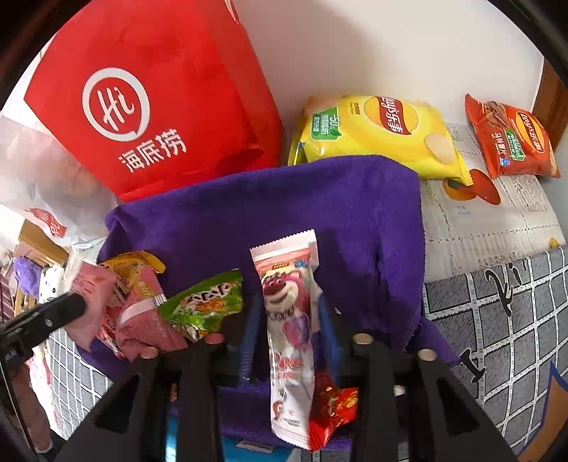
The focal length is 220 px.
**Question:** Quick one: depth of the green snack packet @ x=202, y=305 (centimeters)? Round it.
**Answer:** 14 centimeters.

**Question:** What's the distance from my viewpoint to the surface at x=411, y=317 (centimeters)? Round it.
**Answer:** 10 centimeters.

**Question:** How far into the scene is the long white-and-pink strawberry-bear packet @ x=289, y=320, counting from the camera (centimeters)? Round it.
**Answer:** 12 centimeters.

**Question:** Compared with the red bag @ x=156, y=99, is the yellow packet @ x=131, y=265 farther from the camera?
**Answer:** Yes.

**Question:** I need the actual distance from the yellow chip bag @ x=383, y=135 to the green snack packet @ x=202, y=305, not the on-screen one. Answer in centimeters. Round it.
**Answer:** 21 centimeters.

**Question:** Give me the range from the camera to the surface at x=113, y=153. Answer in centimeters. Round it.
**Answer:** 16 centimeters.

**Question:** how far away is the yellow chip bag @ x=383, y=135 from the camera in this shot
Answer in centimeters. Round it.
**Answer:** 17 centimeters.

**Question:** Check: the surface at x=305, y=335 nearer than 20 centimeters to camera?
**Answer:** Yes.

